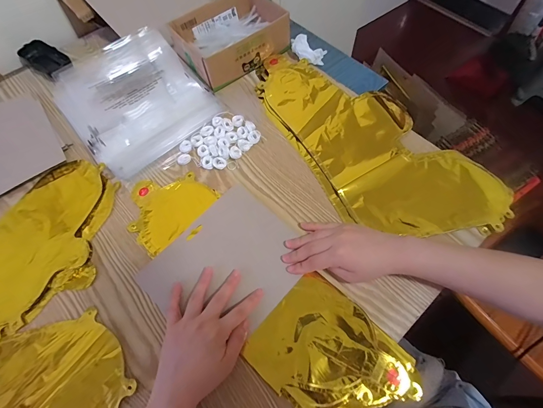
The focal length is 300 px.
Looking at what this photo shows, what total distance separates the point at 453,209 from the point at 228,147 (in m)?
0.345

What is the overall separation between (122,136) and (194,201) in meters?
0.176

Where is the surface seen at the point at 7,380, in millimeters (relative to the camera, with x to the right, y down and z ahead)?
(-307, 204, 343)

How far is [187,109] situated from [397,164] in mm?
359

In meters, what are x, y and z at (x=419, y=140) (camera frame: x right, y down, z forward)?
(0.240, -0.103, 0.479)

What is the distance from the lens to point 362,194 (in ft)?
1.415

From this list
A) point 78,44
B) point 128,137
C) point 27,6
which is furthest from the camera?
point 78,44

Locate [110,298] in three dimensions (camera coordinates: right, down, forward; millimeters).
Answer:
(-210, 123, 385)

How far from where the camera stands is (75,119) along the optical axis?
1.659 ft

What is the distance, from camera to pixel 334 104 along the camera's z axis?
0.506 meters

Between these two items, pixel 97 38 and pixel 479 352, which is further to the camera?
pixel 479 352

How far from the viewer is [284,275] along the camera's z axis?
389mm

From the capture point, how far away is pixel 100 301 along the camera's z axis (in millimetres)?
384

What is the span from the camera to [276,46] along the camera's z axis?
55.5 cm

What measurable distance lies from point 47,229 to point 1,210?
95 millimetres

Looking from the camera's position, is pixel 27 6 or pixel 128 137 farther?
pixel 27 6

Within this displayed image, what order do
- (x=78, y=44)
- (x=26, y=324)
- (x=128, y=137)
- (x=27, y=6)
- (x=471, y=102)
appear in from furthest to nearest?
(x=471, y=102) → (x=78, y=44) → (x=27, y=6) → (x=128, y=137) → (x=26, y=324)

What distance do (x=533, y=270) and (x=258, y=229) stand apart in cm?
33.1

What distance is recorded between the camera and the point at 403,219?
16.34 inches

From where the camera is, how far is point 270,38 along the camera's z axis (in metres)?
0.532

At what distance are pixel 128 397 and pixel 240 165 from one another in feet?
1.075

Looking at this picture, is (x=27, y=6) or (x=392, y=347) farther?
(x=27, y=6)

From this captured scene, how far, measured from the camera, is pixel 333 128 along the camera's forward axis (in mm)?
483
